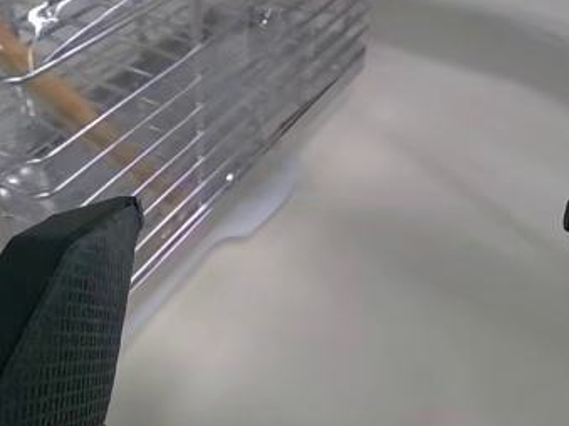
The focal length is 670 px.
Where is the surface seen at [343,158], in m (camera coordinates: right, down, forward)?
(0.027, -0.025, 0.298)

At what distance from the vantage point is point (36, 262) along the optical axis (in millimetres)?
73

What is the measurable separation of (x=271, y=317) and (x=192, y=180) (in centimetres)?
5.5

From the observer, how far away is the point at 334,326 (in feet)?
0.75

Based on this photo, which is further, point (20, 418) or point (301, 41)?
point (301, 41)

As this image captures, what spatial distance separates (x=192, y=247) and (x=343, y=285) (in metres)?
0.06

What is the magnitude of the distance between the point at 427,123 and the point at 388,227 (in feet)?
0.26

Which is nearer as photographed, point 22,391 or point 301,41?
point 22,391

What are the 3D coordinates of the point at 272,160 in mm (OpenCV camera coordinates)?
(-5, -22, 275)

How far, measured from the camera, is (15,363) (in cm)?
6.2

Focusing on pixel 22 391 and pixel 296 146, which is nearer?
pixel 22 391

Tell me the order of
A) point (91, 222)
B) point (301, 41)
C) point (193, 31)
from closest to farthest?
point (91, 222)
point (193, 31)
point (301, 41)

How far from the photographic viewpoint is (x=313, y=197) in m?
0.28

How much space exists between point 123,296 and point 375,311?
147 mm

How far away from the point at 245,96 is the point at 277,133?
0.116 feet

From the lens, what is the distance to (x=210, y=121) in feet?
0.73

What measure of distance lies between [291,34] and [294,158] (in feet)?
0.19

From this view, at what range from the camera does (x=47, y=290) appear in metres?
0.07

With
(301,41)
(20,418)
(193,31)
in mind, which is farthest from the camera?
(301,41)

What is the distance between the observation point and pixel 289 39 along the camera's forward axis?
0.828 ft

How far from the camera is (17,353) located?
6.3 cm

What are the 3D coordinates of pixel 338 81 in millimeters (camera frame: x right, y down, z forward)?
(26, -63, 311)

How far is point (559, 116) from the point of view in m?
0.33
